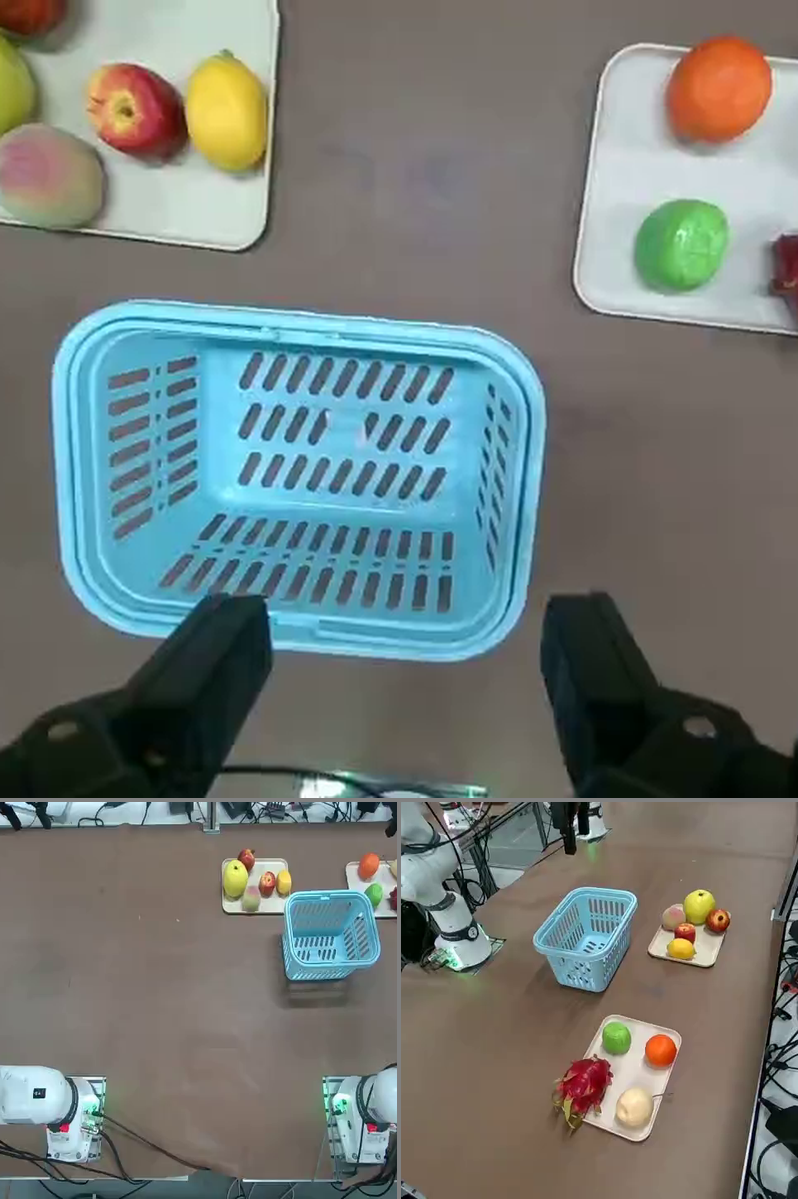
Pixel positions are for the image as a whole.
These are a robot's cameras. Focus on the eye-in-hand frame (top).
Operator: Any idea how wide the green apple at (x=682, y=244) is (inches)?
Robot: 2.9 in
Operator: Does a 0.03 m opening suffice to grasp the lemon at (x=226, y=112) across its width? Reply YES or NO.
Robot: NO
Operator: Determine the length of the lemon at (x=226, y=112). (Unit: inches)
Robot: 3.5 in
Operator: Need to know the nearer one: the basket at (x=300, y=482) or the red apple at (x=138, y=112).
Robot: the red apple
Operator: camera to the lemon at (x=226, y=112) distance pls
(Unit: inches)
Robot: 19.3 in
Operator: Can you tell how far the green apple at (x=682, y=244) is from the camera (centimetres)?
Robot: 49.2 cm
